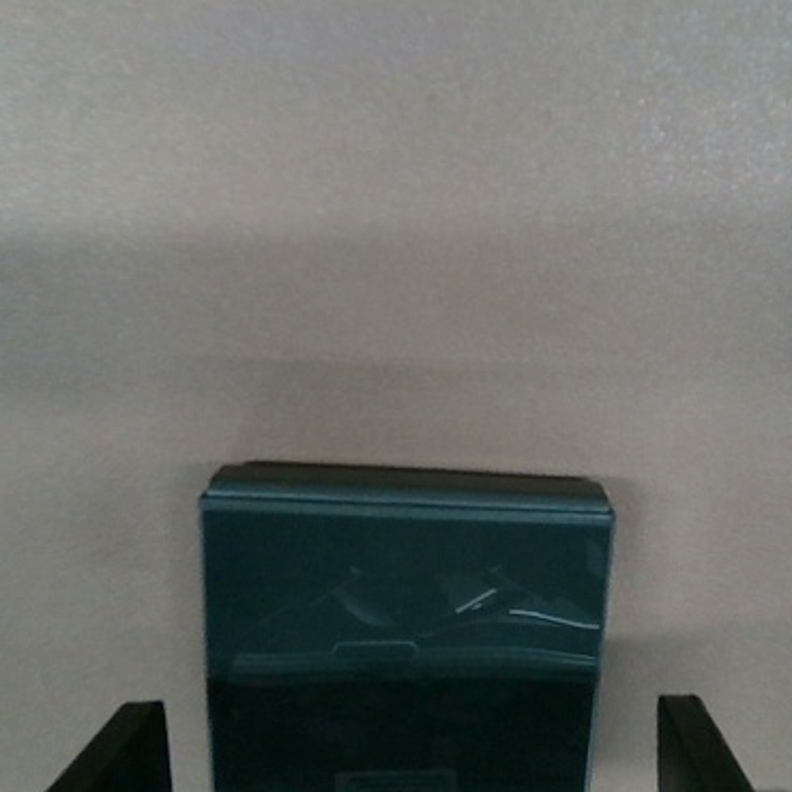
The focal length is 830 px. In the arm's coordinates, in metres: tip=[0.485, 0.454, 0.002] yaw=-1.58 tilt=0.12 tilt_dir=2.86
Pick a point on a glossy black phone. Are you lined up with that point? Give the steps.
Glossy black phone: pixel (404, 623)
Spot straight below the gripper: (414, 713)
Gap right in the image ≈ 0.000 m
Gap up in the image ≈ 0.029 m
Image right, in the arm's axes = (cos(yaw), sin(yaw)) = (cos(-1.58), sin(-1.58)) = (-0.009, -1.000)
Image up, in the arm's axes = (-sin(yaw), cos(yaw)) = (1.000, -0.009)
Move = gap right × image right + gap up × image up = 0.000 × (-0.009, -1.000) + 0.029 × (1.000, -0.009) = (0.029, 0.000) m
New position = tip + move = (0.485, 0.454) + (0.029, 0.000) = (0.514, 0.454) m
Length of the move = √(0.029² + 0.000²) = 0.029 m
Lined up (within 0.02 m)? 0.029 ≥ 0.02, so no
